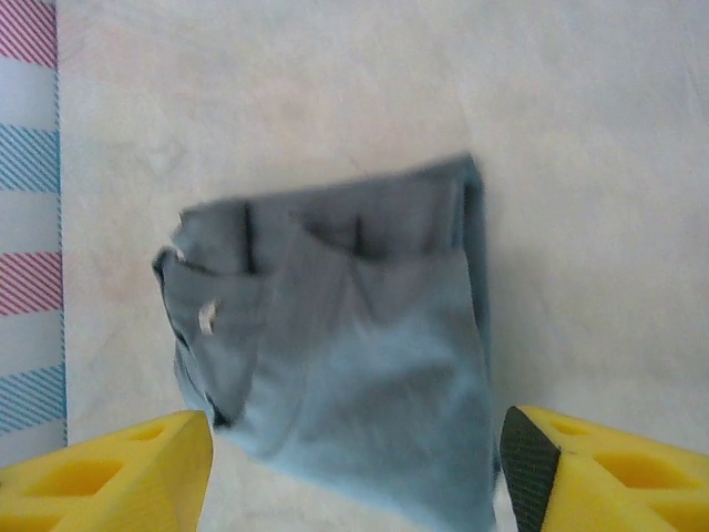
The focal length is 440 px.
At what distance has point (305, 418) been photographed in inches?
7.71

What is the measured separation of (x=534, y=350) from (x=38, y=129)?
0.702 metres

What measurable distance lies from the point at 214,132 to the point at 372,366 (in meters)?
0.252

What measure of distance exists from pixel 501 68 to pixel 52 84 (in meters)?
0.665

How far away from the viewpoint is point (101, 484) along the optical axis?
73 millimetres

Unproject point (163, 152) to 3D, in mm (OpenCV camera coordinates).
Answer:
(-171, -106, 397)

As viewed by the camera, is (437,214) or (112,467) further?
(437,214)

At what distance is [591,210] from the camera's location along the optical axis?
6.99 inches

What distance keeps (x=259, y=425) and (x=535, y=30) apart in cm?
21.8

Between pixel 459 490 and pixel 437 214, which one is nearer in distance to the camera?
pixel 459 490

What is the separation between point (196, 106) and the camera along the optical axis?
358 millimetres

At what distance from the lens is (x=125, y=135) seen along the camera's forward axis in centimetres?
44.4

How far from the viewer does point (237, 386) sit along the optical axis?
22.3cm

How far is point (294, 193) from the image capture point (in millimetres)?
289

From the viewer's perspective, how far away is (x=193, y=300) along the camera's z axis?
0.870ft

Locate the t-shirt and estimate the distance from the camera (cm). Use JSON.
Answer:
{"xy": [355, 355], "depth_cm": 17.5}

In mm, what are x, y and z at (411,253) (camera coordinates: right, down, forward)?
(28, -6, 196)
